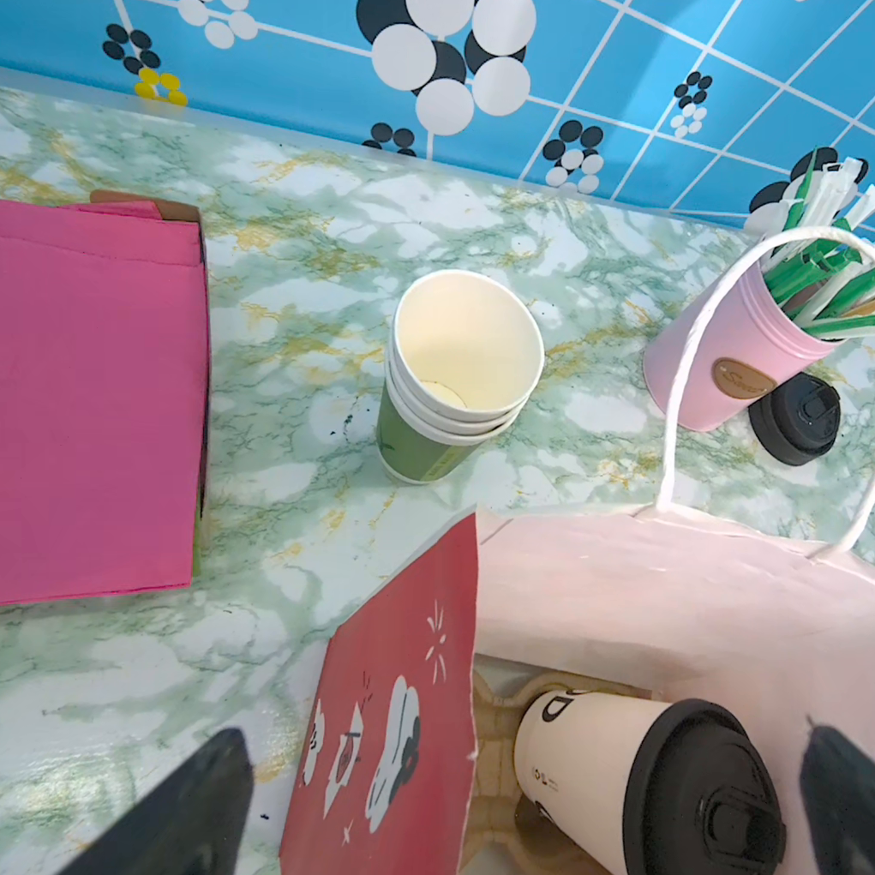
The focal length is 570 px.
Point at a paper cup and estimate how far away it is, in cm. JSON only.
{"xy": [467, 347], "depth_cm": 37.0}
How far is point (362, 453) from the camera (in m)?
0.431
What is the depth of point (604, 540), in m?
0.202
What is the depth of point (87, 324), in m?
0.343
